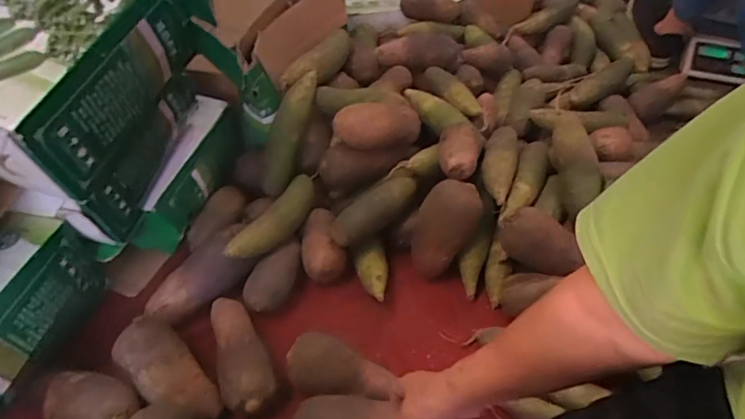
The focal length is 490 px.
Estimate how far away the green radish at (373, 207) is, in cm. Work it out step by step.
Opposite edges: (331, 237), (417, 181)
Physical span ~ 16.4 cm
Span in the image = sqrt((417 - 331)**2 + (237 - 181)**2) = 103 px
Distance = focal length * physical span / span in the image = 490 * 16.4 / 103 = 78.0 cm
